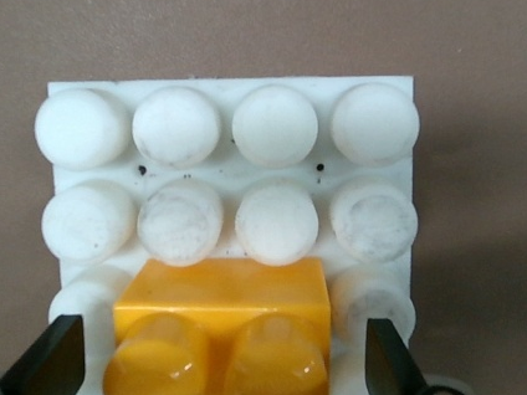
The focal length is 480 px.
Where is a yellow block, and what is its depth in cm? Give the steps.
Location: (233, 332)
Opposite edges: (118, 347), (328, 347)
Size in the image = 328 - 118 = 210 px
Actual size ≈ 6.1 cm
Distance = focal length · actual size / size in the image = 480 · 6.1 / 210 = 13.9 cm
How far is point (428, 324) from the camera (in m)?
0.181
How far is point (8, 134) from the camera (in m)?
0.177
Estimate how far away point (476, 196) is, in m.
0.174
